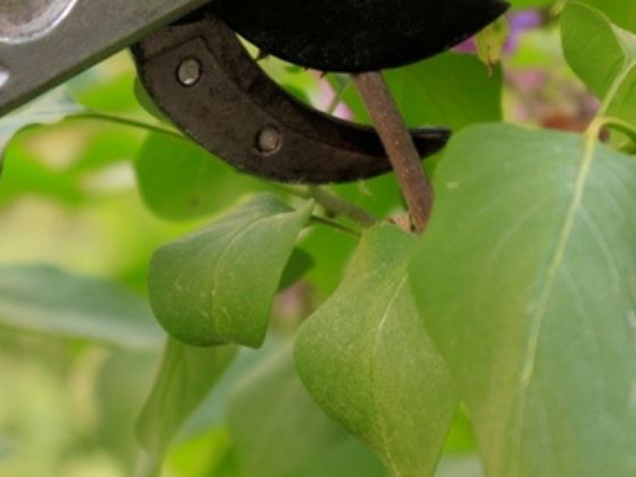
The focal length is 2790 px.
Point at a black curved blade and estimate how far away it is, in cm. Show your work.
Pixel: (255, 109)
Edge pixels: (131, 51), (388, 171)
Apparent size = sqrt((388 - 131)**2 + (171 - 51)**2) = 284 px
Real size ~ 4.7 cm
Depth = focal length * real size / apparent size = 2790 * 4.7 / 284 = 46.2 cm
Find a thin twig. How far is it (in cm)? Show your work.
Pixel: (397, 146)
Edge pixels: (367, 72), (428, 223)
Apparent size = sqrt((428 - 367)**2 + (223 - 72)**2) = 163 px
Real size ~ 2.7 cm
Depth = focal length * real size / apparent size = 2790 * 2.7 / 163 = 46.2 cm
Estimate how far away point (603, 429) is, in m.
0.386
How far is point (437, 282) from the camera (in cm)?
39.8
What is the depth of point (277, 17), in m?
0.447
